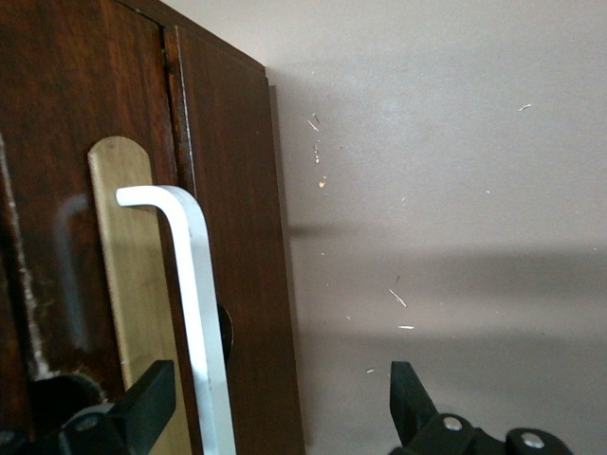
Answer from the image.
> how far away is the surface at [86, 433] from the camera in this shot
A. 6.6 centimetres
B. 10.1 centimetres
B
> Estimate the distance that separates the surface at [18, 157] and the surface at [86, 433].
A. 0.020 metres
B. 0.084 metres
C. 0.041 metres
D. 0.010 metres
B
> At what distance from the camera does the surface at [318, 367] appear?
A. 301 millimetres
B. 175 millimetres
A
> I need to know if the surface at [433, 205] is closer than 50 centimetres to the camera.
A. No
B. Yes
B
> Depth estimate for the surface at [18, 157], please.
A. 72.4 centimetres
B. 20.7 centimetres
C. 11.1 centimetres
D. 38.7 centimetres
C
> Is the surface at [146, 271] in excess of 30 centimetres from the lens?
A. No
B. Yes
A
